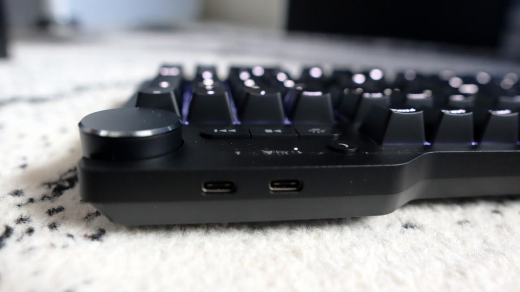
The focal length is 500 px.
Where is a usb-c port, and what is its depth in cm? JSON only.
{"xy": [218, 187], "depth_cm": 13.2}
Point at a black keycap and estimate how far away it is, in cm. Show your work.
Location: (394, 125)
Opposite edges: (362, 123), (423, 128)
Apparent span = √((423 - 362)² + (128 - 123)²) = 61 px
Actual span ≈ 1.9 cm
Distance = focal length × actual span / apparent span = 500 × 1.9 / 61 = 15.6 cm
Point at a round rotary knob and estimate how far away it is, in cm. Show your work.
Location: (129, 133)
Opposite edges: (79, 135), (180, 131)
Apparent span = √((180 - 79)² + (135 - 131)²) = 101 px
Actual span ≈ 2.6 cm
Distance = focal length × actual span / apparent span = 500 × 2.6 / 101 = 12.9 cm
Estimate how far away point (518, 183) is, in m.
0.16
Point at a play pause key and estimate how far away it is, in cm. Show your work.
Location: (273, 132)
Opposite edges: (249, 130), (297, 134)
Apparent span = √((297 - 249)² + (134 - 130)²) = 48 px
Actual span ≈ 1.5 cm
Distance = focal length × actual span / apparent span = 500 × 1.5 / 48 = 15.6 cm
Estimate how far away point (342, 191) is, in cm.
13.3
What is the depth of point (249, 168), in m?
0.13
